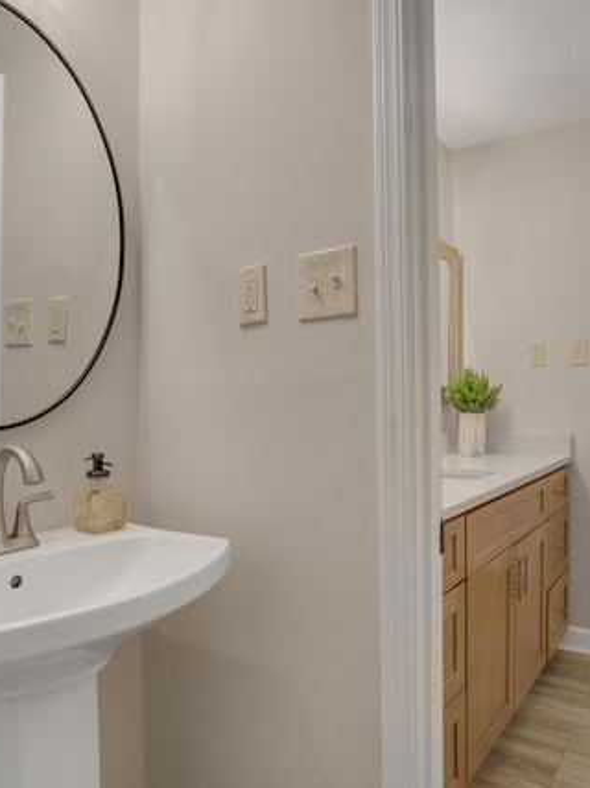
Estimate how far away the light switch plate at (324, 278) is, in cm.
113.2
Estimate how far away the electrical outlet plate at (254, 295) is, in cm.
123.5
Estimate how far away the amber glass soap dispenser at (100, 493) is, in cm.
125.1
